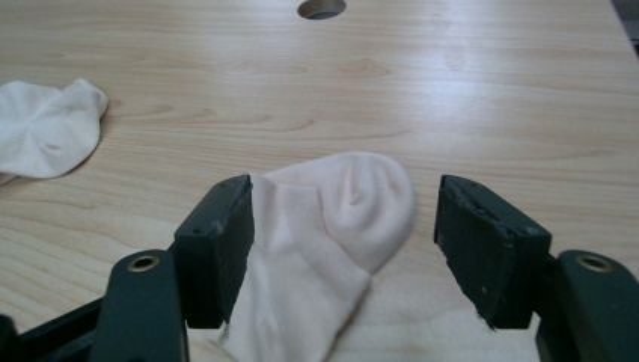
What is the distance between the camera and point x=511, y=42 (mm)? No need to be exact. Digits only.
259
I need to know: is the sock at x=332, y=204 over 150 mm from the camera? Reply YES or NO.
YES
Checking: how far is point x=140, y=284 from the sock at x=332, y=204 (mm)? No need to be exact. Digits only.
133
what depth is point x=294, y=153 at
I need it in mm. No need to be exact. Digits only.
215
Point x=490, y=39 nearer to the lens than point x=124, y=67? Reply YES or NO.
YES
What distance separates point x=140, y=284 from the camera (mm)? No need to be exact. Digits only.
60
What is the distance between the camera and point x=481, y=122 (mm)? No need to be exact. Digits only.
212
